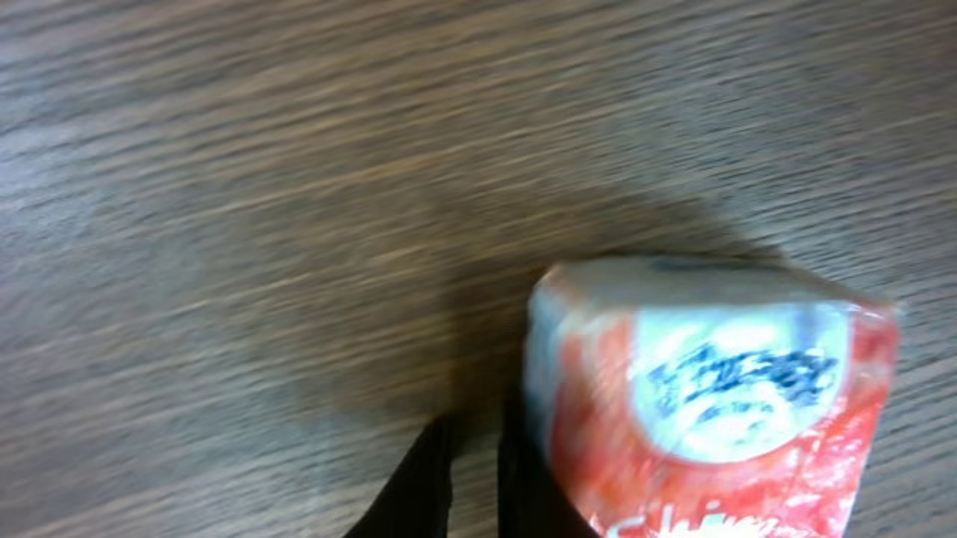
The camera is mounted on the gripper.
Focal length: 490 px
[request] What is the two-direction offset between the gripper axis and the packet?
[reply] right: 0.036 meters, up: 0.028 meters
